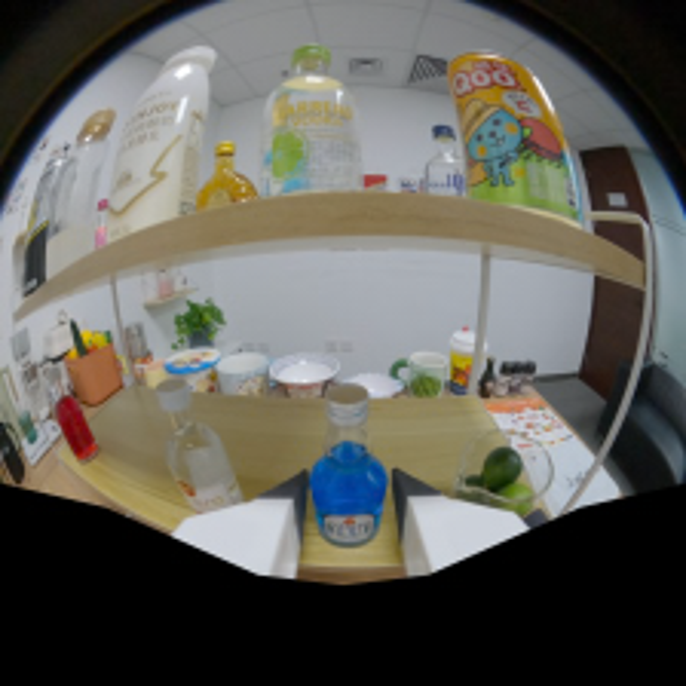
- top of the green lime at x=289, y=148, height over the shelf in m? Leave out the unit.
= 0.200
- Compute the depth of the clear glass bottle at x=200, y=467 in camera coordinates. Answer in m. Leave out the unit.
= 0.117
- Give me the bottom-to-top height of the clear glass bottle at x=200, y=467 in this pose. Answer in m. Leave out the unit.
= 0.100
